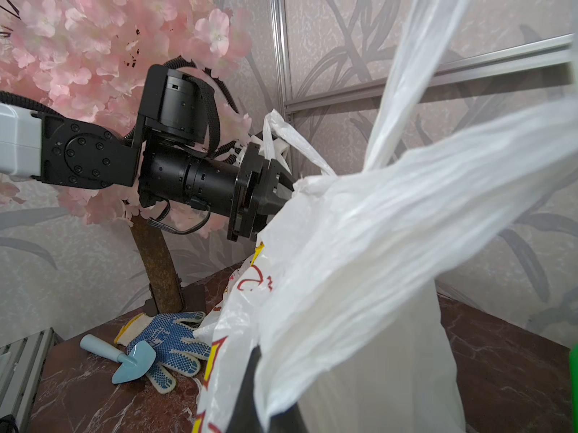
1. Tell me which of the spot at pixel (181, 200) and the spot at pixel (479, 267) sits nearer to the lens. Tell me briefly.
Should be the spot at pixel (181, 200).
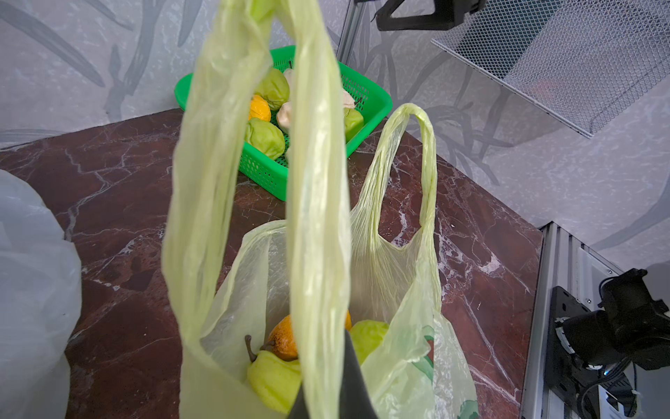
2. Tell me which of the spot at pixel (490, 312) and the spot at pixel (475, 125) sits nearer to the lens. Tell me briefly.
Should be the spot at pixel (490, 312).
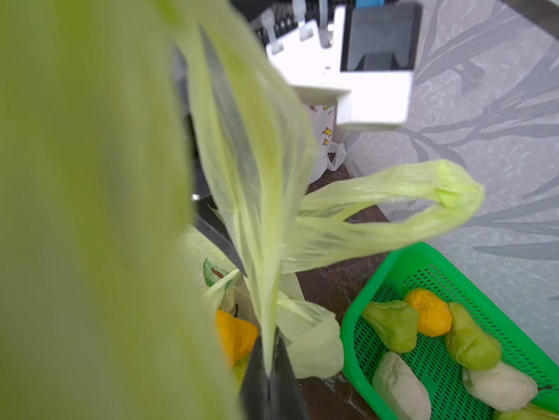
3. Tell me which of the spot at pixel (480, 37) and the spot at pixel (414, 14) sits nearer to the lens. Tell me briefly.
Should be the spot at pixel (414, 14).
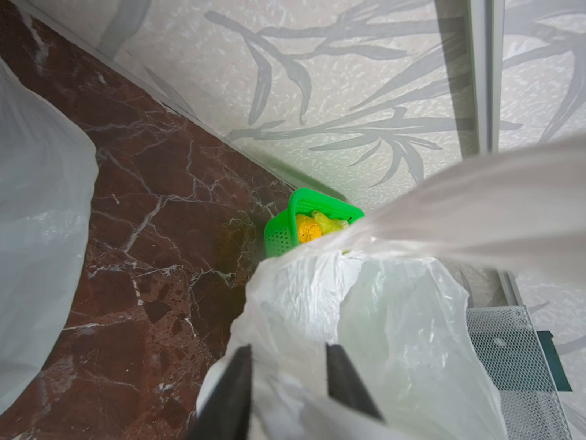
4. Tell me which of the spot at pixel (125, 411) and the spot at pixel (346, 403) sits nearer to the lens. Tell me briefly.
Should be the spot at pixel (346, 403).
